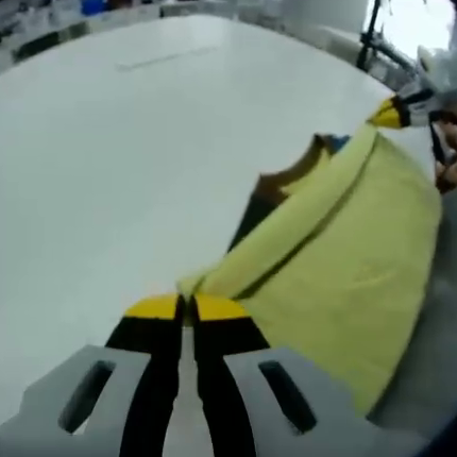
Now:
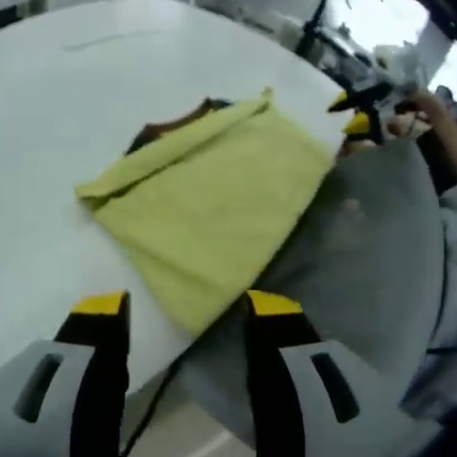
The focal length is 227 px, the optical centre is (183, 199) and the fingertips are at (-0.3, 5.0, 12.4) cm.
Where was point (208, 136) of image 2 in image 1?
[342, 191]
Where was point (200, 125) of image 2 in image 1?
[330, 177]
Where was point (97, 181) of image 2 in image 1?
[220, 278]
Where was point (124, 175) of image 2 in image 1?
[255, 267]
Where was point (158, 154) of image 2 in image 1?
[292, 228]
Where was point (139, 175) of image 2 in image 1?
[272, 263]
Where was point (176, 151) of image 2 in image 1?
[312, 220]
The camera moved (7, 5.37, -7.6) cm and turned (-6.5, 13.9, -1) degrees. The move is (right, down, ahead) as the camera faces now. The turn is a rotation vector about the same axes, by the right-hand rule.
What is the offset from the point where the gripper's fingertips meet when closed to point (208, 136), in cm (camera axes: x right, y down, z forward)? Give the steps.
In image 1: (342, 191)
Lens distortion: too large to triangulate
Depth by eye ≈ 28.2 cm
Right of the camera ≈ 3.2 cm
Down from the camera ≈ -8.1 cm
From the fingertips = (right, down, depth) − fingertips = (3.2, -8.1, 28.2) − (-0.3, 5.0, 12.4) = (3.5, -13.1, 15.8) cm
Between the fingers? no
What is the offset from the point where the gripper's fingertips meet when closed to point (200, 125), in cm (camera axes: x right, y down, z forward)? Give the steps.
In image 1: (330, 177)
Lens distortion: too large to triangulate
Depth by eye ≈ 29.0 cm
Right of the camera ≈ 2.2 cm
Down from the camera ≈ -9.8 cm
From the fingertips = (right, down, depth) − fingertips = (2.2, -9.8, 29.0) − (-0.3, 5.0, 12.4) = (2.5, -14.8, 16.6) cm
Between the fingers? no
